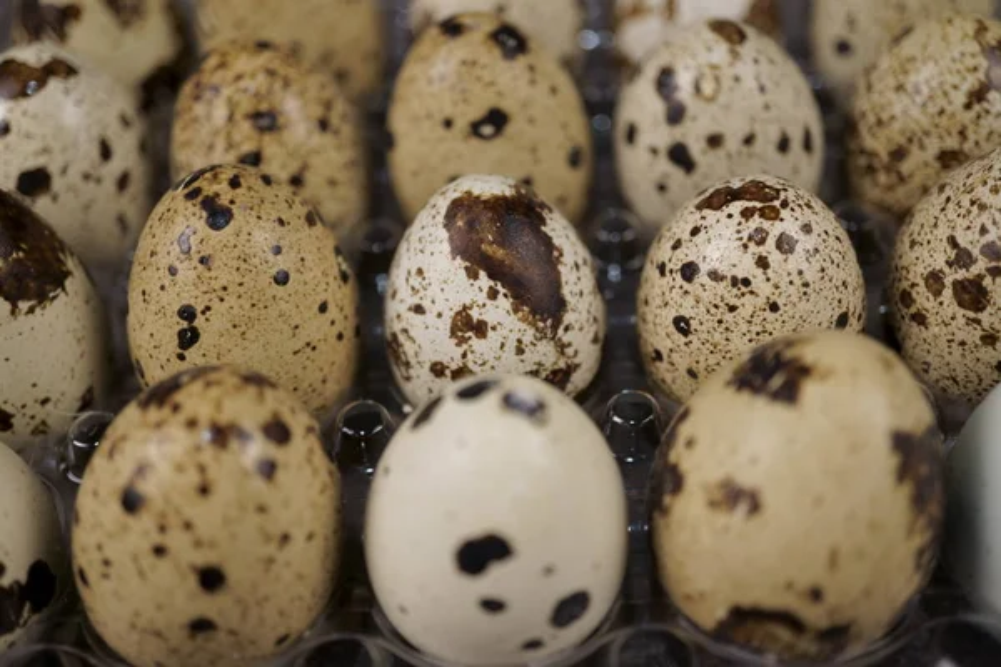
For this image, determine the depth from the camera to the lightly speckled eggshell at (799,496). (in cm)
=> It's 17.2 centimeters away.
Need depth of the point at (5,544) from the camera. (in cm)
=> 18.6 centimeters or so.
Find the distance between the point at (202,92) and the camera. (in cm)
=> It's about 23.0 centimeters away.
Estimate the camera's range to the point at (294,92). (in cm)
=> Maybe 23.0 centimeters.
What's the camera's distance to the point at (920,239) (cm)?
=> I'd estimate 20.7 centimeters.
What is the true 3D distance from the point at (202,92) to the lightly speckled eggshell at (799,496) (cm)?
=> Roughly 9.4 centimeters in a straight line.
